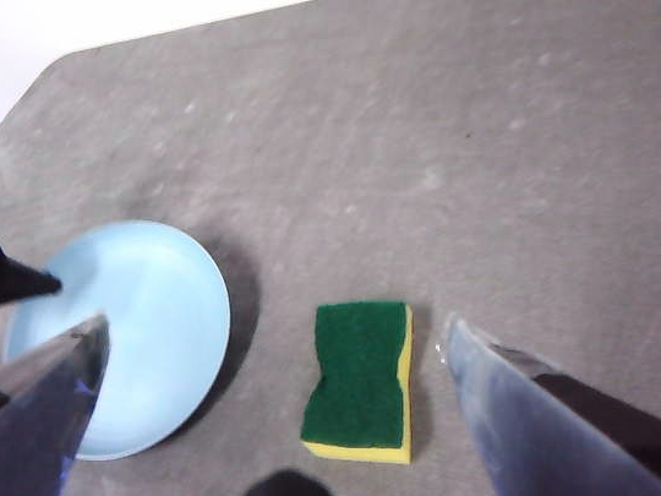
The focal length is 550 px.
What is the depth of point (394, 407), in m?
0.343
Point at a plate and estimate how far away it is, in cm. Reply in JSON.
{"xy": [129, 336], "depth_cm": 51.1}
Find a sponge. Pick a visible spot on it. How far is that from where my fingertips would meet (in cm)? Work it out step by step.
Where the fingertips would meet: at (278, 330), depth ≈ 13.4 cm
Sponge: at (359, 379), depth ≈ 36.1 cm
Ahead = object depth - fingertip depth = 36.1 - 13.4 = 22.7 cm
Right of the fingertips ≈ 5.3 cm
Down from the fingertips ≈ 7.6 cm
Distance = √(ahead² + right² + down²) = √(22.7² + 5.3² + 7.6²) = 24.5 cm
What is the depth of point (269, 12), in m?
0.796
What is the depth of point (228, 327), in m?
0.453
